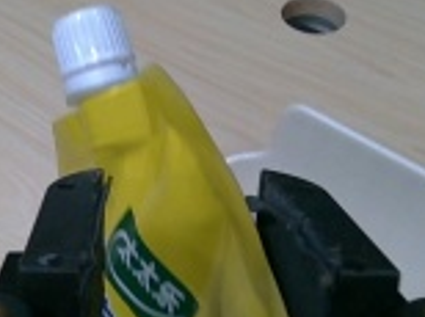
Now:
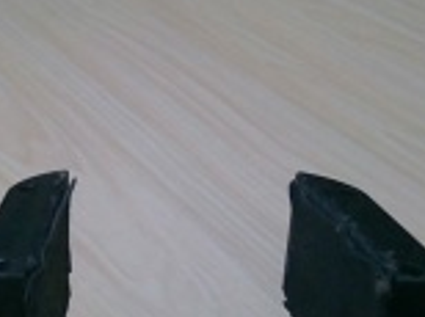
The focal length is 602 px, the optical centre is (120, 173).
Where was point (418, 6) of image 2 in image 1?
out of view
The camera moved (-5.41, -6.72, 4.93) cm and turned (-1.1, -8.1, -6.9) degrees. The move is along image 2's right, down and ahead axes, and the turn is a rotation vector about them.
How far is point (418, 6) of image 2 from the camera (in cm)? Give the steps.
In image 1: out of view, so can't triangulate
Estimated depth ≈ 46.3 cm
